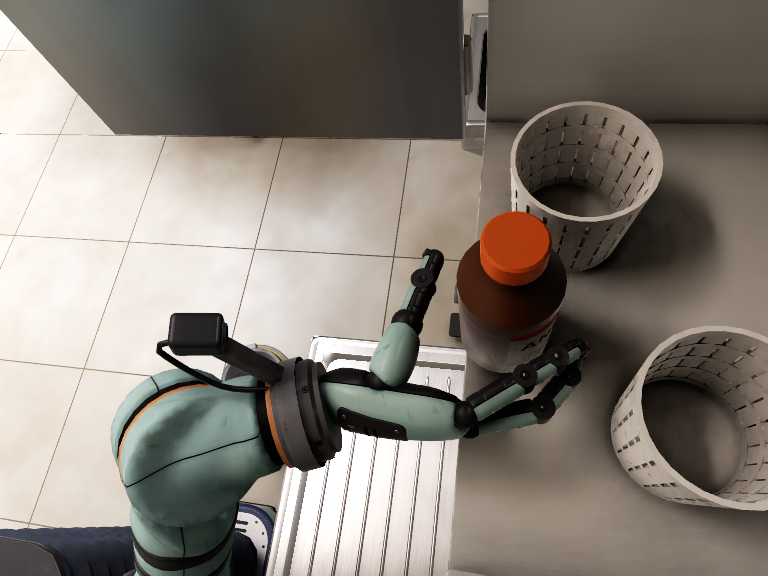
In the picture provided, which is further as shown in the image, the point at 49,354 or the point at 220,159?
the point at 220,159

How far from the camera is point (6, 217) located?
268.5 cm

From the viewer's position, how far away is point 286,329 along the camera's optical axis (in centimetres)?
221.3

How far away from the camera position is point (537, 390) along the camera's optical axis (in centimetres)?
37.0

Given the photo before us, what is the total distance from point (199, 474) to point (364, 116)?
306 mm

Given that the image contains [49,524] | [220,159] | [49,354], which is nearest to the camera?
[49,524]

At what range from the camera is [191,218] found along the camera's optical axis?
2.509 m

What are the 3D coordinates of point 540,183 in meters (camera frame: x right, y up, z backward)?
(0.121, 0.081, -0.421)

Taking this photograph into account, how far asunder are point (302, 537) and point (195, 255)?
165.5 centimetres

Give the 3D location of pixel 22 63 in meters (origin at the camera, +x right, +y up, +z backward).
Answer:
(-2.074, 1.288, -3.133)

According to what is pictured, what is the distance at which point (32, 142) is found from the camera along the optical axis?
2.865 m

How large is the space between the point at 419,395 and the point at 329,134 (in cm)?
28.5

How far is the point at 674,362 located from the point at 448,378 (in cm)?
81.4

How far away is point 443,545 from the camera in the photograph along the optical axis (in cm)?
100.8

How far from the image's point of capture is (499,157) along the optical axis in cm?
44.9

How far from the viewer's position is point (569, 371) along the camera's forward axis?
305 millimetres

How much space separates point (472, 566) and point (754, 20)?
384 millimetres

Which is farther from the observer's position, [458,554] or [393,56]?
[393,56]

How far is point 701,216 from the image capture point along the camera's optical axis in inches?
15.80

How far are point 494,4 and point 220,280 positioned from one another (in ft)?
7.036

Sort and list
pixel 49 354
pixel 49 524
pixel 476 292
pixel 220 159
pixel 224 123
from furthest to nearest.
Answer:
pixel 220 159 → pixel 49 354 → pixel 49 524 → pixel 224 123 → pixel 476 292

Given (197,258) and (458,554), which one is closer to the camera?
(458,554)

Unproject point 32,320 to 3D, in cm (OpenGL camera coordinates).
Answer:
(-155.8, -14.4, -242.0)
